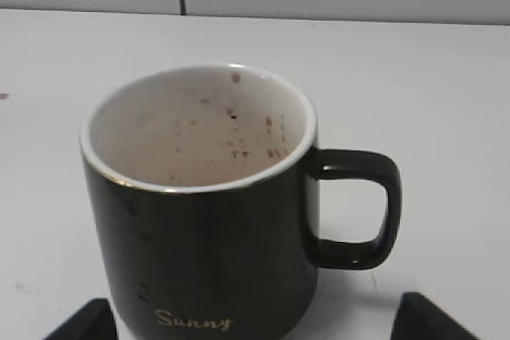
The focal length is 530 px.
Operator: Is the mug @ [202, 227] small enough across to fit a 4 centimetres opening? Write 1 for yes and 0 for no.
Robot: 0
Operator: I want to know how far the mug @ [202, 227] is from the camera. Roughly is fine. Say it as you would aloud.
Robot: Sixteen centimetres
